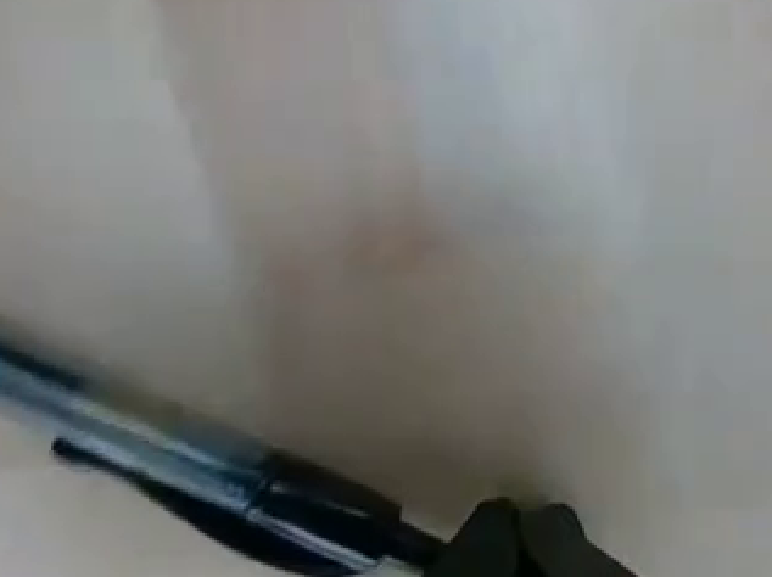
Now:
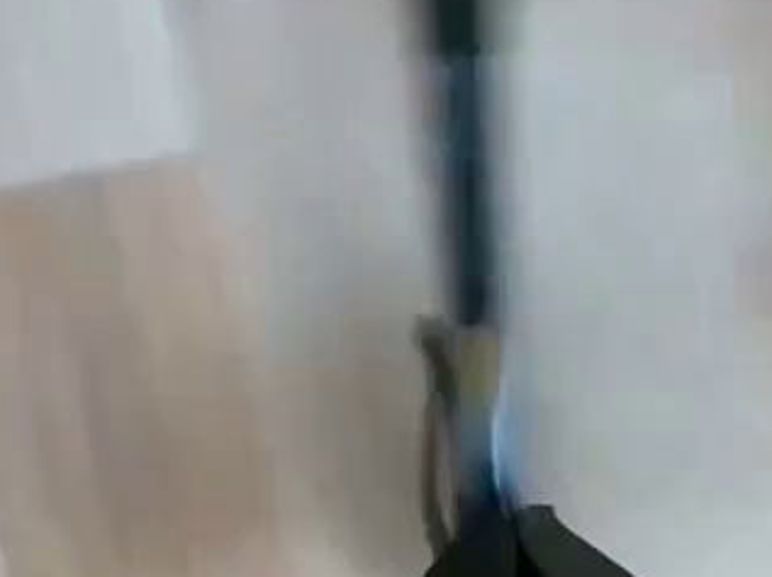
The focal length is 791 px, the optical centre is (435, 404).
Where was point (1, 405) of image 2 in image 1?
out of view
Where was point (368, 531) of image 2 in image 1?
out of view
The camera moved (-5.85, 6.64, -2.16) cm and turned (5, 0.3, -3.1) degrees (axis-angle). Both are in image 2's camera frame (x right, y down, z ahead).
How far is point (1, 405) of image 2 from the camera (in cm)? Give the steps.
Same point in image 1: out of view, so can't triangulate
Estimated depth ≈ 12.8 cm
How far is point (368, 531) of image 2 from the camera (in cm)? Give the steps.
Same point in image 1: out of view, so can't triangulate
Estimated depth ≈ 13.0 cm
